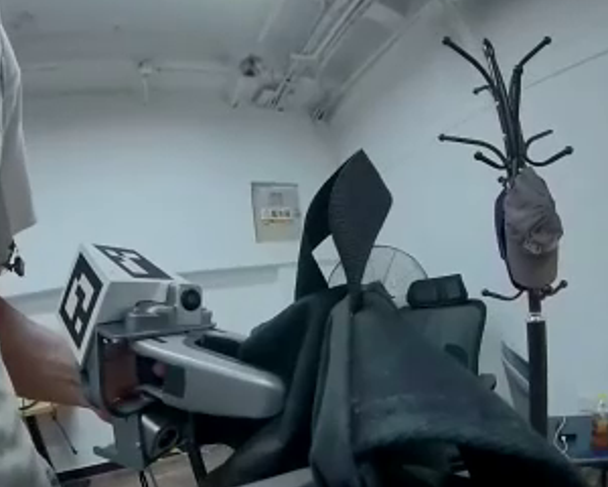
| camera-to-coat rack at column 538, row 370 distance | 56 cm |
| the spot at column 463, row 228 depth | 184 cm |
| depth of the spot at column 179, row 193 | 258 cm |
| the spot at column 602, row 485 distance from lens | 69 cm |
